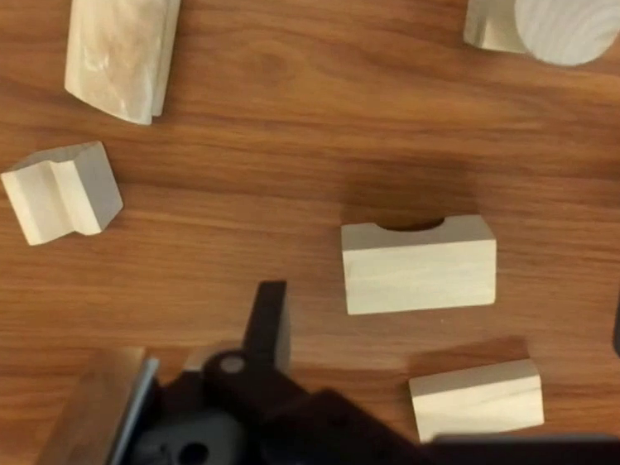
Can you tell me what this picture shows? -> Several pale wooden blocks of different shapes are spread over a brown wood-grain surface, with part of a dark gripper in view at the bottom.
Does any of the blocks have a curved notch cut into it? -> Yes, one does.
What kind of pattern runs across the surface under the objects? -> It has a brown wood grain with darker and lighter streaks running from side to side.
Which is closest to the camera between the spot at (460, 275) and the spot at (31, 450)? -> The spot at (460, 275)
From this vantage point, how far off is the long pale bar block at pixel (478, 400)? -> 28.3 cm
Is the camera closer to the spot at (183, 336) than to the spot at (168, 416)? Reply YES or NO. -> NO
